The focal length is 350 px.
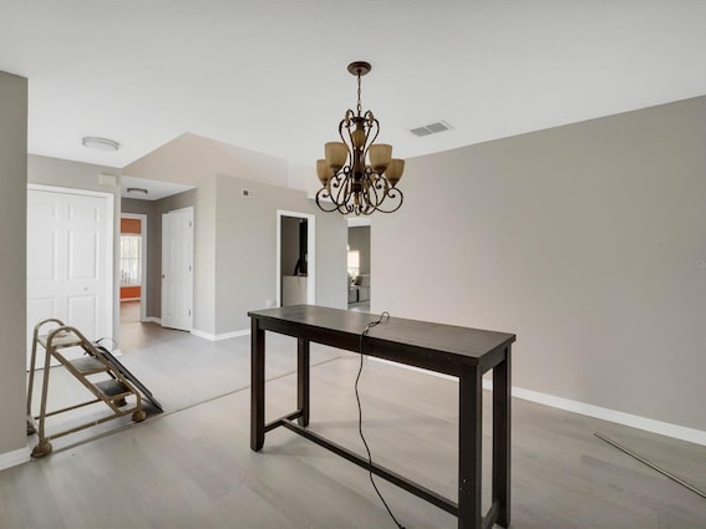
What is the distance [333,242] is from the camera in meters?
6.92

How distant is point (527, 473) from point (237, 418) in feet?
6.57

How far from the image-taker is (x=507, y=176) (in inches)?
129

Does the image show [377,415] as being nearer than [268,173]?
Yes

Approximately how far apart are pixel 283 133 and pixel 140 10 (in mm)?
1605

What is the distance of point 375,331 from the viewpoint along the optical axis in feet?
5.92

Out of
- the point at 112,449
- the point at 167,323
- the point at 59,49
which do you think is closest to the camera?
the point at 59,49

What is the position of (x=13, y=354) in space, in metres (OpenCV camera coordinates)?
(-2.05, 0.54, 2.07)

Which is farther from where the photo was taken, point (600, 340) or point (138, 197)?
point (138, 197)

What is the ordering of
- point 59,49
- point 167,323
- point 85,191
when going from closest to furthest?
point 59,49 → point 85,191 → point 167,323

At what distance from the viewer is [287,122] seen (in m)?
2.90

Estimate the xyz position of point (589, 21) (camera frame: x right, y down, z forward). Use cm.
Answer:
(111, -115, 171)

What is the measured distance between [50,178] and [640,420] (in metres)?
5.94

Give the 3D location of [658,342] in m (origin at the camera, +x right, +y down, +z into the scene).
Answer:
(2.19, 0.56, 2.62)

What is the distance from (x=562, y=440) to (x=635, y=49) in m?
2.42

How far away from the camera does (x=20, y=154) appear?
82.5 inches

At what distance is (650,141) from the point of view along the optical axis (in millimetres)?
2627

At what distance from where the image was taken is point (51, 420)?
2.62 m

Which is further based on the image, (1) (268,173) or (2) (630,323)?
(1) (268,173)

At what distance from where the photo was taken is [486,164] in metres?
3.41

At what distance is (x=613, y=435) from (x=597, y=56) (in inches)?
97.4

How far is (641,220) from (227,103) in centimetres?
315

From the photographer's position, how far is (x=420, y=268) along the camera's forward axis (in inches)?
153
